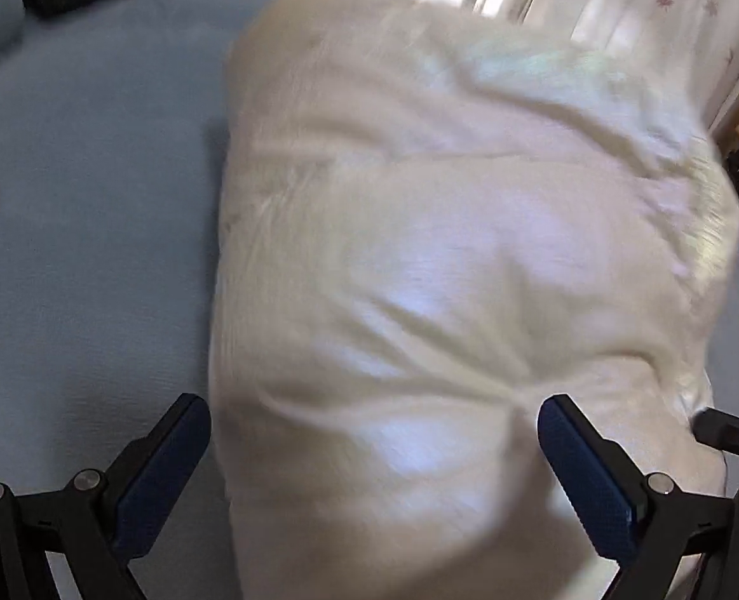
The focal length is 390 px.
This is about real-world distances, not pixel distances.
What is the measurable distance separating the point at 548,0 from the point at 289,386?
1.124 m

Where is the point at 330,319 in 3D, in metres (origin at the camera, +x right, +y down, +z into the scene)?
(-0.011, 0.005, 0.107)

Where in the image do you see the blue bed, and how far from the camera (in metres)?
[73, 213], 0.194 metres

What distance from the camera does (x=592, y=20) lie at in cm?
74.8

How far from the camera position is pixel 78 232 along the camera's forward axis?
189mm

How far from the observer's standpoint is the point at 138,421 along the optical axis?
0.508 feet

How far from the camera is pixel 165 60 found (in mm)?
301

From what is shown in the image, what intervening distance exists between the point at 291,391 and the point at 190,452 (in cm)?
3.5

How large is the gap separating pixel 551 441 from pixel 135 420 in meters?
0.172

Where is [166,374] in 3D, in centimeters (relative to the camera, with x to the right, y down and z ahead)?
(-9.9, 3.7, 17.2)

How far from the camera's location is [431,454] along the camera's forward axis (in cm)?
9.7

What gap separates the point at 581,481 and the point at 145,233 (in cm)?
24.2

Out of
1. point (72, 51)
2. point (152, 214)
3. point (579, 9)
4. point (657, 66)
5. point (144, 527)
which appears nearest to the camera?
point (144, 527)

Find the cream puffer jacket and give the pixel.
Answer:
(454,289)

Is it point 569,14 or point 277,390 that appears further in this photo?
point 569,14

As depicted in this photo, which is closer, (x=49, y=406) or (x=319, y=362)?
(x=319, y=362)

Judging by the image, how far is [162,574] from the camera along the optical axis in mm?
123

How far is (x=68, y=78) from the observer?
250 mm

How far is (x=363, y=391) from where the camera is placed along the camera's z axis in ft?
0.334
